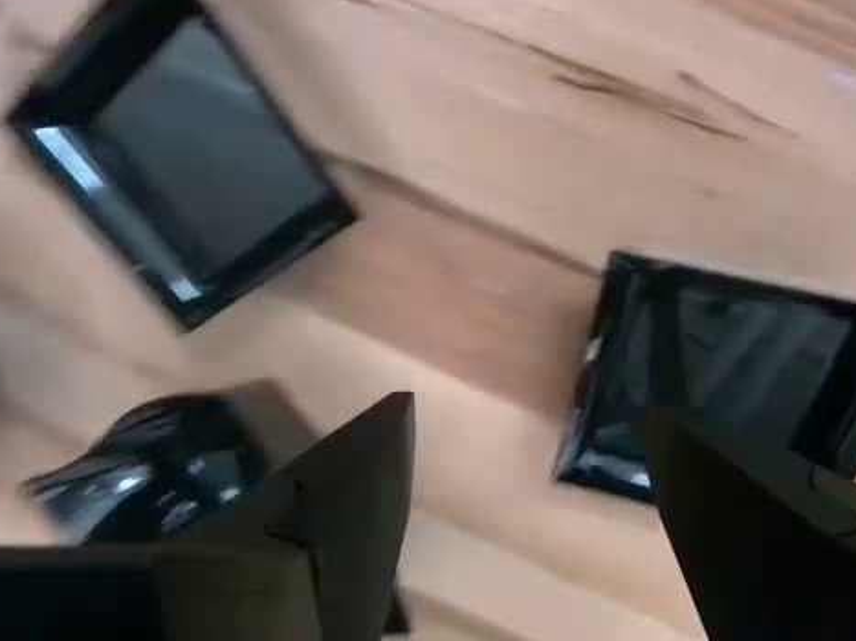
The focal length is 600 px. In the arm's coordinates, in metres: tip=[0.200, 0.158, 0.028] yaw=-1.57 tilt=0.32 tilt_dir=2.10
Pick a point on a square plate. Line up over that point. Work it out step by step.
Square plate: at (745, 378)
Spot straight below the gripper: (568, 314)
Offset right in the picture ≈ 0.041 m
Offset up in the picture ≈ -0.011 m
Picture right, in the arm's axes = (cos(yaw), sin(yaw)) = (cos(-1.57), sin(-1.57)) = (0.001, -1.000)
Picture up, in the arm's axes = (-sin(yaw), cos(yaw)) = (1.000, 0.001)
Move = offset right * picture right + offset up * picture up = 0.041 * (0.001, -1.000) + (-0.011) * (1.000, 0.001) = (-0.011, -0.041) m
New position = tip + move = (0.200, 0.158) + (-0.011, -0.041) = (0.189, 0.117) m
Distance to move = sqrt((-0.011)^2 + (-0.041)^2) = 0.042 m
Lined up before the move (within 0.02 m)? 0.042 >= 0.02, so no
